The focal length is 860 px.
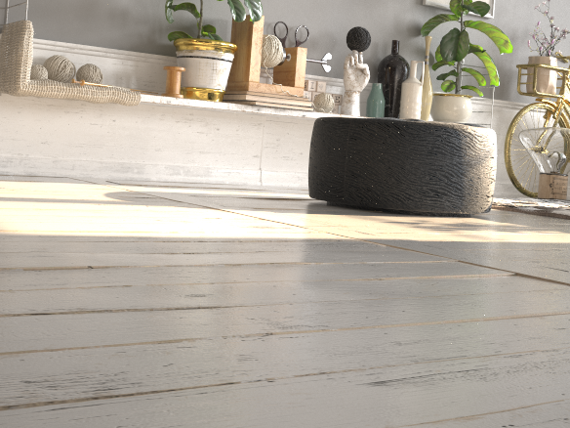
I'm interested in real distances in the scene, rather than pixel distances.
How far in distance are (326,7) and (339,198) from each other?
68.9 inches

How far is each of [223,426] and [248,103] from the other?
3429 mm

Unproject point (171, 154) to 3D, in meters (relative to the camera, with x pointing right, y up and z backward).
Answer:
(-0.55, 0.29, -4.16)

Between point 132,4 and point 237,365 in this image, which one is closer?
point 237,365

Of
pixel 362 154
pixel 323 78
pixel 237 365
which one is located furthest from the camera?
pixel 323 78

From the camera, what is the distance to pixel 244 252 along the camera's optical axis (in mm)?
1734

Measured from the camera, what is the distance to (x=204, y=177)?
4263 millimetres

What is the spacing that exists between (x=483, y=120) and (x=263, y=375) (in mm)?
4729

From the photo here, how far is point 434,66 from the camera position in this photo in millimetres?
4955

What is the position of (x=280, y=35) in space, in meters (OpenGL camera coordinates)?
(-0.02, 0.93, -4.44)

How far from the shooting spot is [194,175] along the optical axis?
4231 mm

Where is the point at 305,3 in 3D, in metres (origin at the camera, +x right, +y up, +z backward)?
(0.11, 1.11, -4.50)

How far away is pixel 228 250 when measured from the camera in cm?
175

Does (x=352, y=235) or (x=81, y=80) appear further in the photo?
(x=81, y=80)

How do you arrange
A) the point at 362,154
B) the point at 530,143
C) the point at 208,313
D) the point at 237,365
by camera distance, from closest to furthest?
the point at 237,365 < the point at 208,313 < the point at 362,154 < the point at 530,143

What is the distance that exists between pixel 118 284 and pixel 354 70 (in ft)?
11.2

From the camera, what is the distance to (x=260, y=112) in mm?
4064

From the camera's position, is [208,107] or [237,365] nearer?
[237,365]

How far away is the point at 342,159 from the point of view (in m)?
3.17

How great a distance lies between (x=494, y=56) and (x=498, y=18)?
241mm

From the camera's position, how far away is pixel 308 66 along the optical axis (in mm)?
4560

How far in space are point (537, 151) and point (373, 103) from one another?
1.11m

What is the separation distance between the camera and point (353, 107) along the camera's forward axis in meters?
4.51
